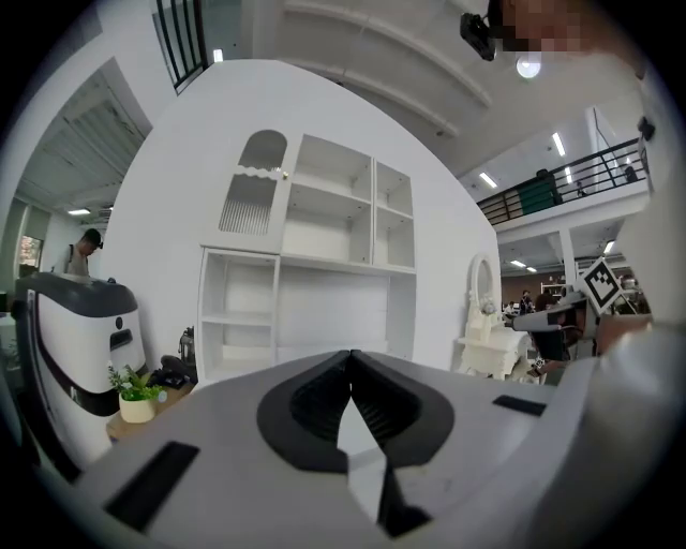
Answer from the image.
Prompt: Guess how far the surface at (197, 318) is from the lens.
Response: 44cm

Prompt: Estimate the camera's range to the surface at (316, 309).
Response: 88cm

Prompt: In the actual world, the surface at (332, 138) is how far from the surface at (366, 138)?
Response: 31cm

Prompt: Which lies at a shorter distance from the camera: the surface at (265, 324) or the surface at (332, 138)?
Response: The surface at (265, 324)

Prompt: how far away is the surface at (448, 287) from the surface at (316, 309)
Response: 111cm

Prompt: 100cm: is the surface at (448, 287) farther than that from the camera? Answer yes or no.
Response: Yes

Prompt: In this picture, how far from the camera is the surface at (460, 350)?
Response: 127cm

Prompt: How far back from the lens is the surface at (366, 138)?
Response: 110cm

